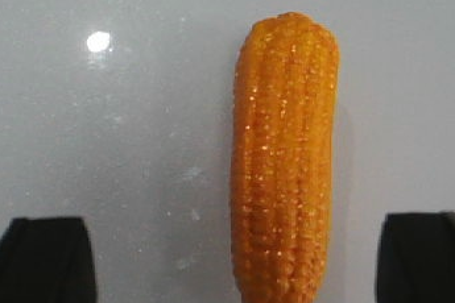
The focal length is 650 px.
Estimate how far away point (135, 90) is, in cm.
31.9
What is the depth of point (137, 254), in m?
0.282
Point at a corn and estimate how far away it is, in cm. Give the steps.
Position in the image: (286, 67)
Edges: (232, 172), (330, 177)
Apparent size = sqrt((330 - 232)**2 + (177 - 172)**2) = 98 px
Physical size ~ 4.0 cm
Depth = focal length * physical size / apparent size = 650 * 4.0 / 98 = 26.5 cm
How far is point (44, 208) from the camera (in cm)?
29.1
